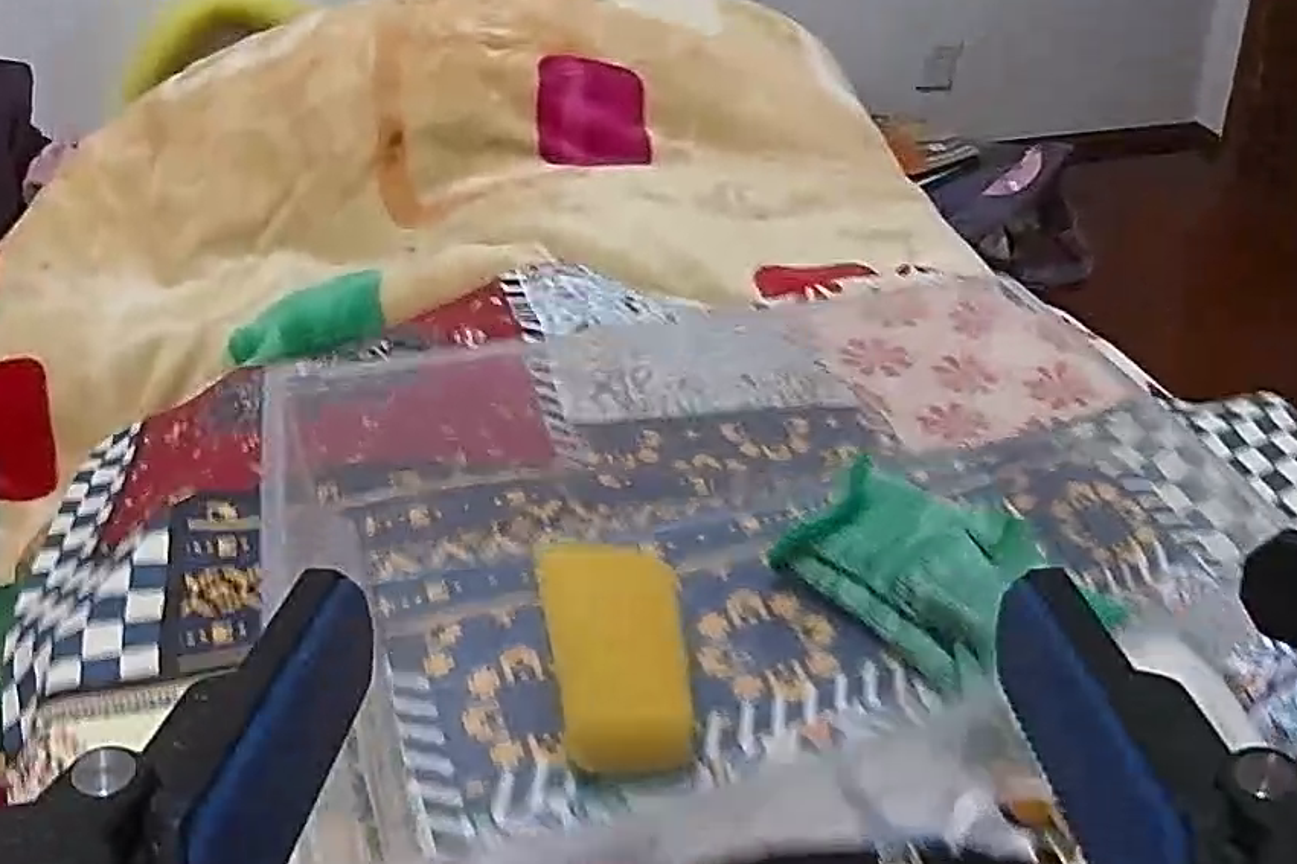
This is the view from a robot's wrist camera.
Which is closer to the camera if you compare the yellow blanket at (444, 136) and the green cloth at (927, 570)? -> green cloth
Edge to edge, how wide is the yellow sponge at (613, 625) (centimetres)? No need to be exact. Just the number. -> 3
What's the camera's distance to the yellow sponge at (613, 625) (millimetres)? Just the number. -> 233
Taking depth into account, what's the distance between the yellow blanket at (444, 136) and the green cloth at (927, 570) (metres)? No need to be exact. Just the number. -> 0.48
